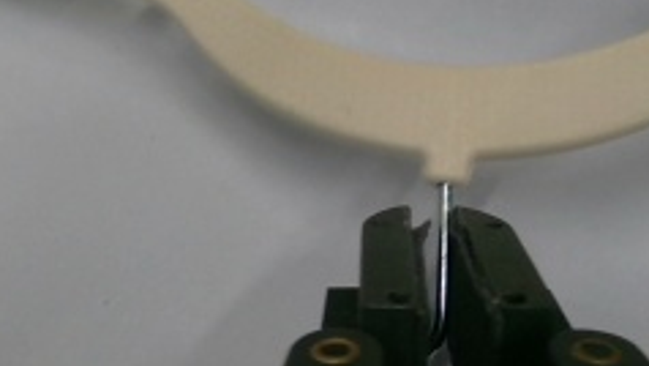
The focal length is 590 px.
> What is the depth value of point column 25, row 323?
115 mm
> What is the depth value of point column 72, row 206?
127 mm
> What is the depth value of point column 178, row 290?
116 mm
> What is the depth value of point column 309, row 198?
124 mm
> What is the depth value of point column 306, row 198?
124 mm
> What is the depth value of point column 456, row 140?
95 mm
